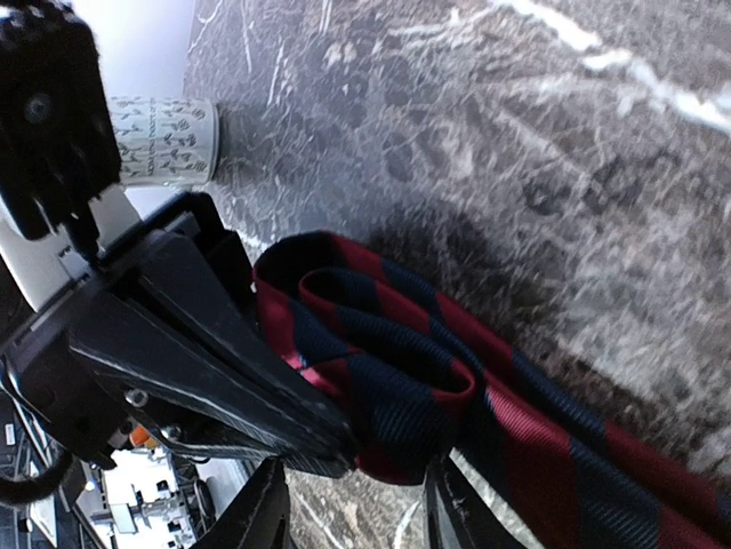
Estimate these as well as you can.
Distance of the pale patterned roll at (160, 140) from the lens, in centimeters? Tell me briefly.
Looking through the camera, the pale patterned roll at (160, 140) is about 29.2 cm away.
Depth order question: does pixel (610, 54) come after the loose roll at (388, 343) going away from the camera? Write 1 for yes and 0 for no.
0
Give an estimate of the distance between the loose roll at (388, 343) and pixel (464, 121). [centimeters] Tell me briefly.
The actual distance between the loose roll at (388, 343) and pixel (464, 121) is close to 6.6 cm.
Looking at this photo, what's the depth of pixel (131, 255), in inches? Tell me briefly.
The range from the camera to pixel (131, 255) is 4.3 in.
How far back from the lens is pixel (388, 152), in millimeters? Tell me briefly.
Pixel (388, 152) appears at a camera distance of 132 mm.
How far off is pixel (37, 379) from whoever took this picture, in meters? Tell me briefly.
From the lens, pixel (37, 379) is about 0.082 m away.
